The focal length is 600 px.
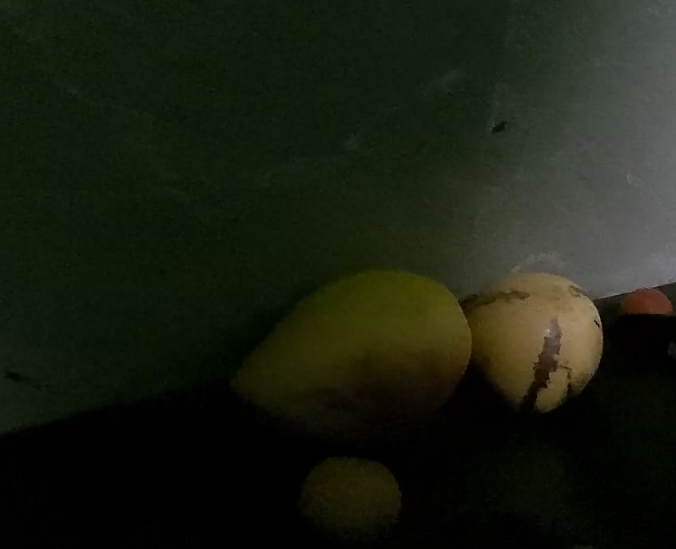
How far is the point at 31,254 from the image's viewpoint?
145mm

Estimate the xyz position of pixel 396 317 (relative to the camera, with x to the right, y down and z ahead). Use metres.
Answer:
(0.016, 0.011, 0.160)

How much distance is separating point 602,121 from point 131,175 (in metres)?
0.139

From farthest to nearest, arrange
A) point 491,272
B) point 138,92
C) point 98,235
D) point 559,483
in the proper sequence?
point 491,272 → point 559,483 → point 98,235 → point 138,92

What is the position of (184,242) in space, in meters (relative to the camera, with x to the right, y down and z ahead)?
(-0.041, -0.009, 0.160)

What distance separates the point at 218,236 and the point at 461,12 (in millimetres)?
86

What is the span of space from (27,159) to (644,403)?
212 millimetres

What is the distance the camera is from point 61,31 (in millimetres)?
112

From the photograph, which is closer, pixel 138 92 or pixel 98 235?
pixel 138 92

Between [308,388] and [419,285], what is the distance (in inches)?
1.66

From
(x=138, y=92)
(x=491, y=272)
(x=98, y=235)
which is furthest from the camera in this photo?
(x=491, y=272)

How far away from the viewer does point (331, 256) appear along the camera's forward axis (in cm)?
18.0

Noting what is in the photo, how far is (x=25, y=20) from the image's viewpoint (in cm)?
10.7

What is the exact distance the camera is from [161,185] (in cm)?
14.6

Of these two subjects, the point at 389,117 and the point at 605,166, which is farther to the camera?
the point at 605,166

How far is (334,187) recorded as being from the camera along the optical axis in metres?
0.164

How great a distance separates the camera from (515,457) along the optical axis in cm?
18.1

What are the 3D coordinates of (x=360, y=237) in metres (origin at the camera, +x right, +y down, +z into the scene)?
(0.007, -0.011, 0.180)

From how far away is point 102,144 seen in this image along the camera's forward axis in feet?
0.438

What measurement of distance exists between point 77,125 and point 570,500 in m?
0.174

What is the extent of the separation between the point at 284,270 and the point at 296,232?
14 millimetres

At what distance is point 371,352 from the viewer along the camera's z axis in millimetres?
157

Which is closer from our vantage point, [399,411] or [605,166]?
[399,411]
